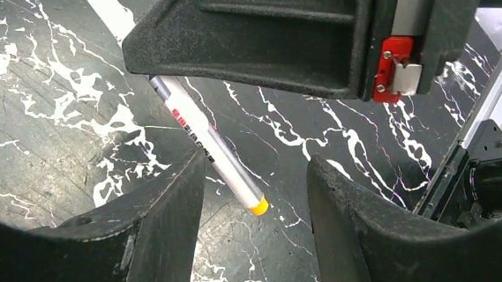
Q: Turn this picture upside down. Is the white pen located at <115, 14> then on the right or left of the yellow cap located at <259, 210>?
A: right
Q: Suppose a tracker confused the two and placed the white pen located at <115, 14> at the yellow cap located at <259, 210>'s location. In the image, is its error toward the right or left?
A: right
